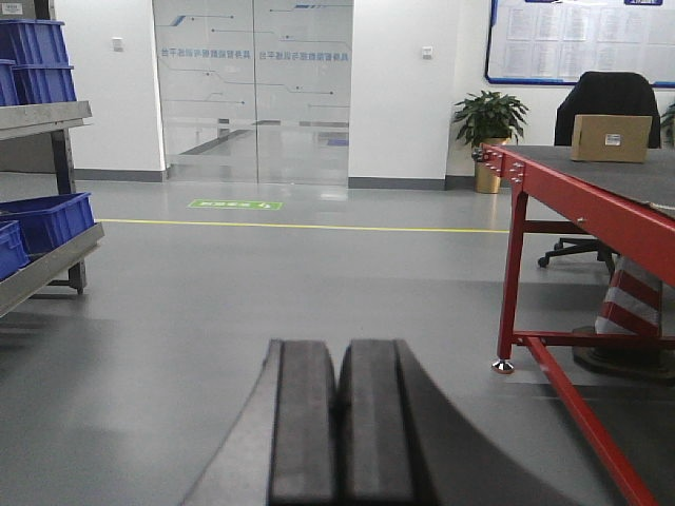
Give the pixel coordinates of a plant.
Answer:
(490, 115)

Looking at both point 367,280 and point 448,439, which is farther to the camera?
point 367,280

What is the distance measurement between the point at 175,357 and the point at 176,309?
1.390ft

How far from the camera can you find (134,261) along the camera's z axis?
288.7cm

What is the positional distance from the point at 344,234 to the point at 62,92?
1.951 metres

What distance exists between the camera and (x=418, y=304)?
94.46 inches

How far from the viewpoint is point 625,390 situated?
5.834 feet

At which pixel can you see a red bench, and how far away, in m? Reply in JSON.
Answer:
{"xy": [592, 206], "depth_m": 1.036}

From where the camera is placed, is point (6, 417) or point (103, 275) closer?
point (6, 417)

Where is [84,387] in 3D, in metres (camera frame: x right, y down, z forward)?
(-0.837, 0.494, 1.723)

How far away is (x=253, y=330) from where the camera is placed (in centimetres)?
208.4

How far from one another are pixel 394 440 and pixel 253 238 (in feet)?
10.957

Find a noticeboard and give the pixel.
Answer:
(581, 41)

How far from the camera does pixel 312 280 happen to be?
265.0cm

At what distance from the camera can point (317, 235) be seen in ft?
11.507

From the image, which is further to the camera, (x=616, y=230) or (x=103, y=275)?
(x=103, y=275)

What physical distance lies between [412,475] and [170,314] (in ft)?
7.575

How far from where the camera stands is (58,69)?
6.564 ft

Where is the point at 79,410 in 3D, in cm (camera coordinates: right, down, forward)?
(-79.6, 53.2, 160.7)

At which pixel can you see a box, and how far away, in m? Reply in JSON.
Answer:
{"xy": [611, 136], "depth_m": 1.387}

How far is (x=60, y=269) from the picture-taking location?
195.4 cm
